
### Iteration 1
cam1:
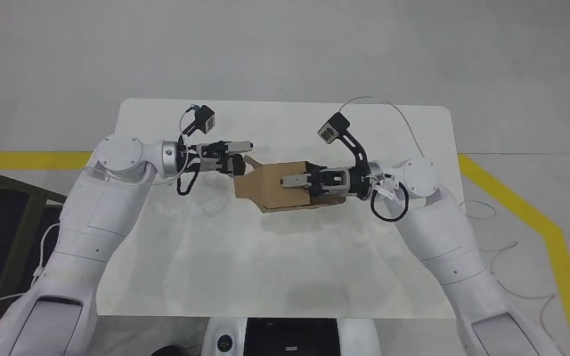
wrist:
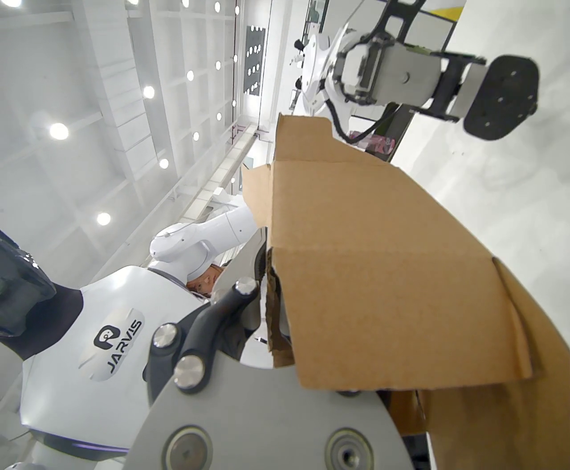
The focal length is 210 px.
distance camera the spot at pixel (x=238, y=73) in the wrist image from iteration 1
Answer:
5.92 metres

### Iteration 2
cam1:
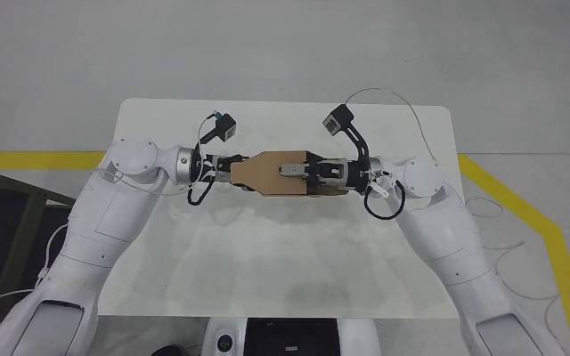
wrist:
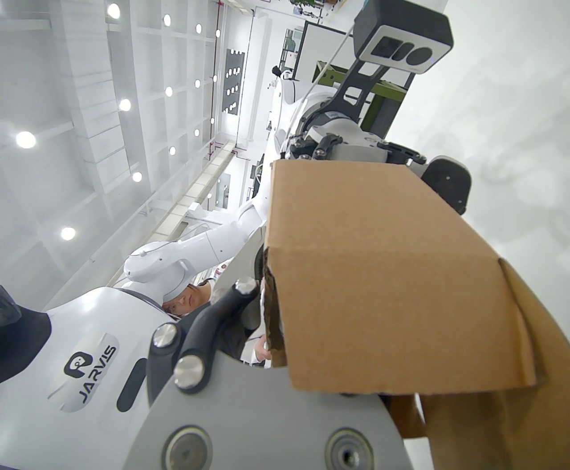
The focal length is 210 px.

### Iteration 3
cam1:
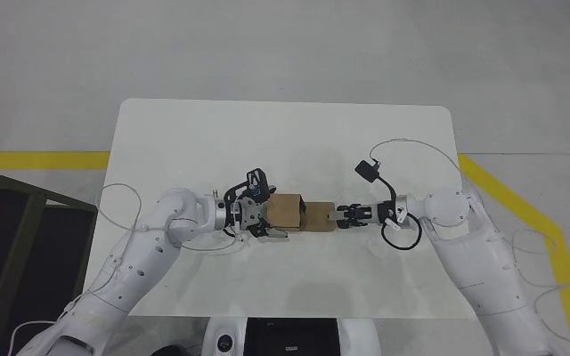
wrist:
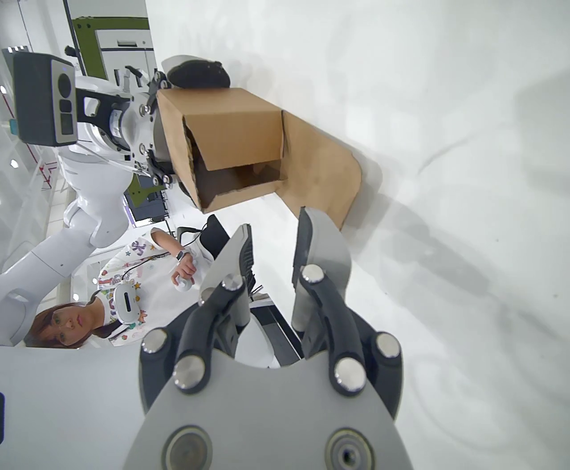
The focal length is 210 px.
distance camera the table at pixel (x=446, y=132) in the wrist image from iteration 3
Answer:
0.08 metres
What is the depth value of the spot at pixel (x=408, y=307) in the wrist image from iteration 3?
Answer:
0.13 metres
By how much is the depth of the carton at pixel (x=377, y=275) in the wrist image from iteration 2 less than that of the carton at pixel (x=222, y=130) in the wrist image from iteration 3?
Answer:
0.09 metres
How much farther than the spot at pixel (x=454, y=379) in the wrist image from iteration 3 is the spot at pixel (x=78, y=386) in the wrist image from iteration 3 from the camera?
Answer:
0.16 metres
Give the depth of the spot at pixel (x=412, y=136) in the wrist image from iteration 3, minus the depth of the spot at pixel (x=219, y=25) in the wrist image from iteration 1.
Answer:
-4.76 metres
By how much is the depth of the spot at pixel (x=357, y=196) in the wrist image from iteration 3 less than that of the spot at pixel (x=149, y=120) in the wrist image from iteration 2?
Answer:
4.38 metres
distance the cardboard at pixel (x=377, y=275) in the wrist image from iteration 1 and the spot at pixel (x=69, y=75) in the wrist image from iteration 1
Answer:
4.99 metres
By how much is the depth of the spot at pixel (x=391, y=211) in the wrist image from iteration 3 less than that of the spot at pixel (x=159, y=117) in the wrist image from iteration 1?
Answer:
4.27 metres
